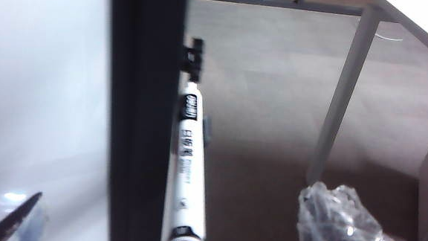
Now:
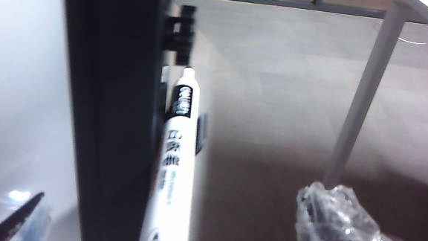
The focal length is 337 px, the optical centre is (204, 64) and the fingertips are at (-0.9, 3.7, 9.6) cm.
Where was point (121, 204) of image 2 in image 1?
[146, 187]
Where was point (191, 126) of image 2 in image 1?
[198, 127]
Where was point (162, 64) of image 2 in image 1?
[180, 81]
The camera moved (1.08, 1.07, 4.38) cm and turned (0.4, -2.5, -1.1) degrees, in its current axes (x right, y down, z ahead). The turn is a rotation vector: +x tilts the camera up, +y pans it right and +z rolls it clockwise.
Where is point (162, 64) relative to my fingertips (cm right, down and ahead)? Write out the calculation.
In image 1: (180, 81)
Lens distortion: small
With the camera's turn undone = (180, 81) rotated by (-0.4, 2.5, 1.1) degrees = (194, 83)
Parallax in x = 194 - 162 = 32 px
Pixels from centre = 194 - 204 = -10 px
Depth = (focal length * move right - pixels from centre * move ahead) / parallax = (337 * 1.08 - (-10) * 4.38) / 32 = (363.96 - (-43.8)) / 32 = 407.76 / 32 = 12.7 cm
Right of the camera = (x - centre x) * depth / focal length = (162 - 204) * 12.7 / 337 = -1.6 cm
Down from the camera = (y - centre y) * depth / focal length = (64 - 64) * 12.7 / 337 = 0.0 cm
Offset = (right, down, depth) - fingertips = (-1.6, 0.0, 12.7) - (-0.9, 3.7, 9.6) = (-0.7, -3.7, 3.1) cm
Is that point where the fingertips would close? no
